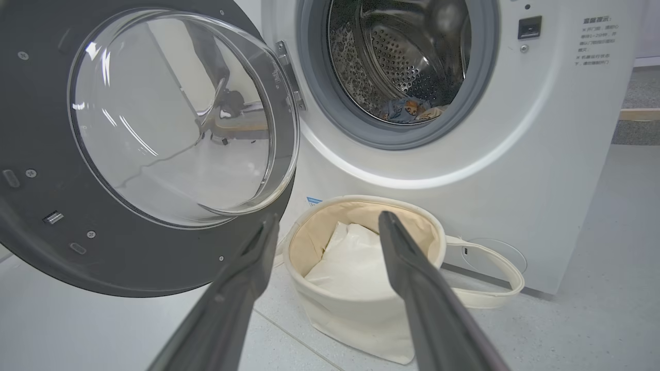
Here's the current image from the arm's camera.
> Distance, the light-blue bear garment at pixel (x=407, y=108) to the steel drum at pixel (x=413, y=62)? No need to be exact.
about 191 mm
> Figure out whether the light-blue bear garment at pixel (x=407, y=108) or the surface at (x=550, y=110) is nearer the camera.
the surface at (x=550, y=110)
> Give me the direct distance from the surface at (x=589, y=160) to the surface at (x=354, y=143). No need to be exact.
about 368 mm
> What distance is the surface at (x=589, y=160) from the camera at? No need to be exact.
about 298 mm
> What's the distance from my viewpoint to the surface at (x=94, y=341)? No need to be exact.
about 714 mm
